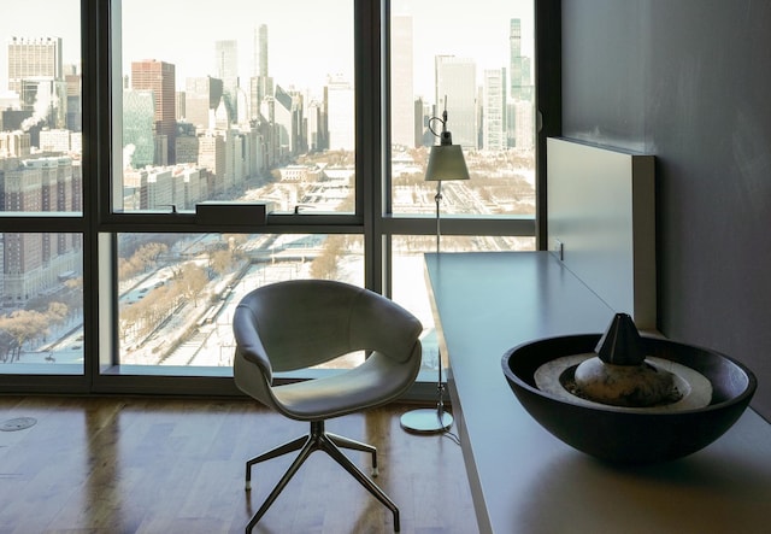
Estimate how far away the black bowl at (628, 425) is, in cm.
131.4
